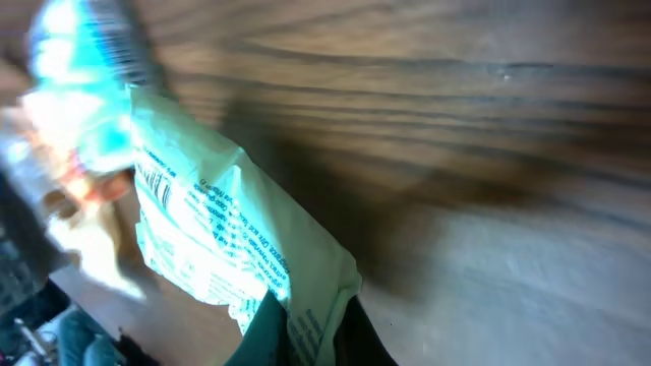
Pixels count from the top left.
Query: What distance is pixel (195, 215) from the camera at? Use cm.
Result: approx. 9.5 cm
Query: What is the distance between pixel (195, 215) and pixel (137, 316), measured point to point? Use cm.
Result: approx. 35.8 cm
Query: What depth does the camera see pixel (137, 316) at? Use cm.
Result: approx. 37.2 cm
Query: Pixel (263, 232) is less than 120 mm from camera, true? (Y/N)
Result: Y
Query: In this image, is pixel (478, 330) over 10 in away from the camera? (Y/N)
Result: N
